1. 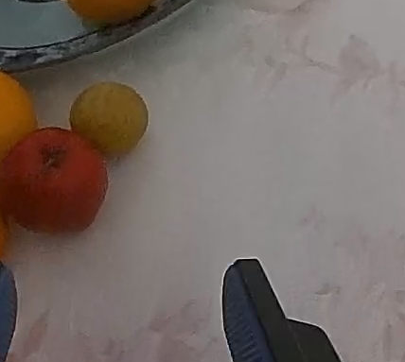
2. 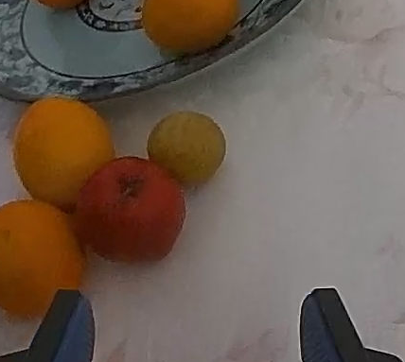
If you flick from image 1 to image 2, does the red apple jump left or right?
Right.
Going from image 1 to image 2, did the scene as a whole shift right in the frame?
Yes.
